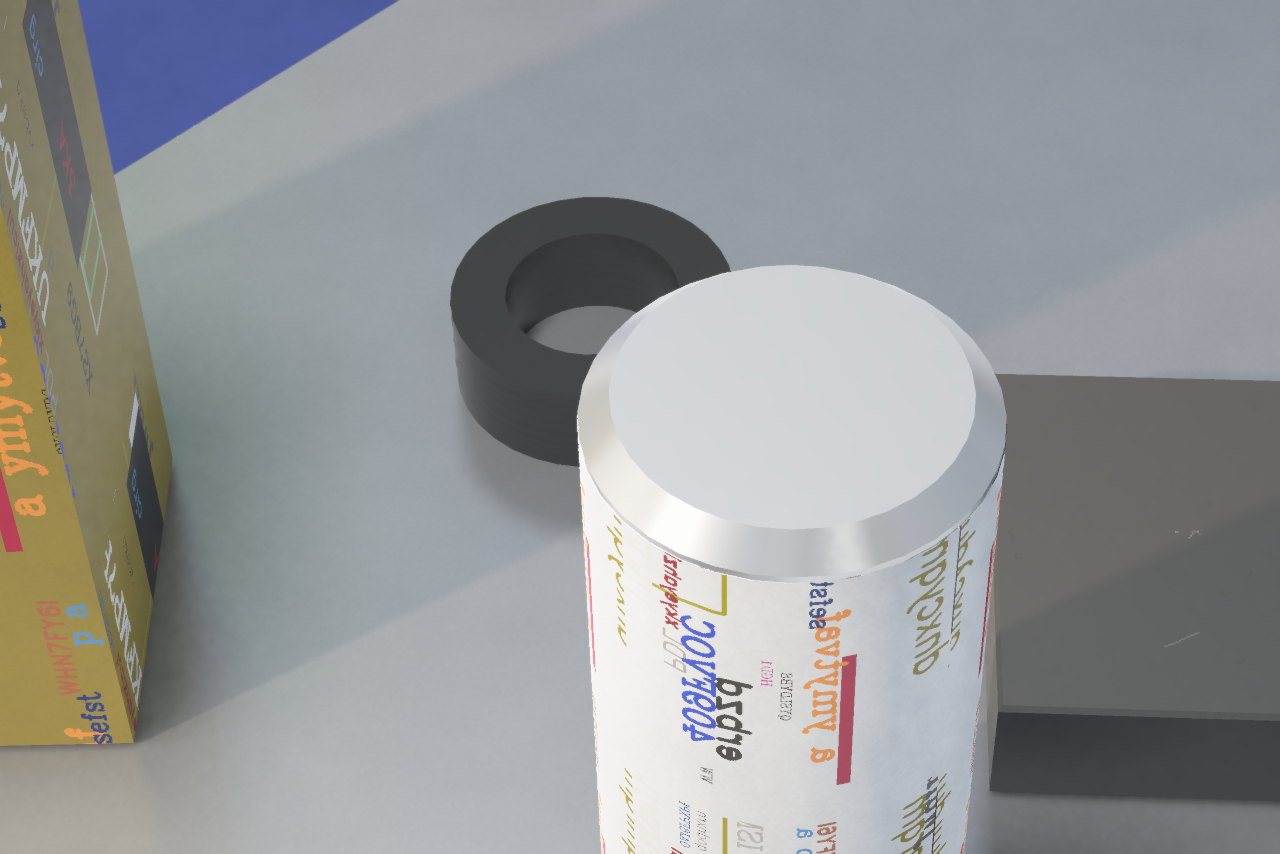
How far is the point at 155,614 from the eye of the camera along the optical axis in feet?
1.664

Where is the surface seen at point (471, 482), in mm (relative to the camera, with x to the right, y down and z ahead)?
(-31, 10, 527)

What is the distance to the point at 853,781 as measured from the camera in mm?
371

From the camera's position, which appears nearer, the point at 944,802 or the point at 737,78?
the point at 944,802

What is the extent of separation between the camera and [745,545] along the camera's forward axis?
340 mm

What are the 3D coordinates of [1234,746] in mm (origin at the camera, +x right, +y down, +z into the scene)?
(95, 51, 464)

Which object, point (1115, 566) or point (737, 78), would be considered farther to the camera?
point (737, 78)

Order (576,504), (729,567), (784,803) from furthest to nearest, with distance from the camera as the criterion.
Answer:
(576,504) > (784,803) > (729,567)

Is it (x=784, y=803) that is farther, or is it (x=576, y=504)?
(x=576, y=504)

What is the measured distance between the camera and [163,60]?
177.4 centimetres

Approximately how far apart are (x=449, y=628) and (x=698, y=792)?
13.5cm

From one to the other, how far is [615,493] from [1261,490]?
0.179m

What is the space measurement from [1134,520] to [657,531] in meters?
0.164

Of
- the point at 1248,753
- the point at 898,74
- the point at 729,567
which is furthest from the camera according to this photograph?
the point at 898,74

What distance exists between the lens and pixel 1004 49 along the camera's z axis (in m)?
0.607

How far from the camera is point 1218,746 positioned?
46.4 centimetres

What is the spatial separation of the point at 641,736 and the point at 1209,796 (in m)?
0.136

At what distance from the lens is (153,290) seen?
1.848 feet

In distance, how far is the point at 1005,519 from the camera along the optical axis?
0.487 m

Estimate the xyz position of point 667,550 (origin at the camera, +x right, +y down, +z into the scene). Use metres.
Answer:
(0.003, 0.015, 0.344)

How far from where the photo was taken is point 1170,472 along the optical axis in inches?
19.44

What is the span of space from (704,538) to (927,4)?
300 mm

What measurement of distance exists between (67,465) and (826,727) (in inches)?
5.44
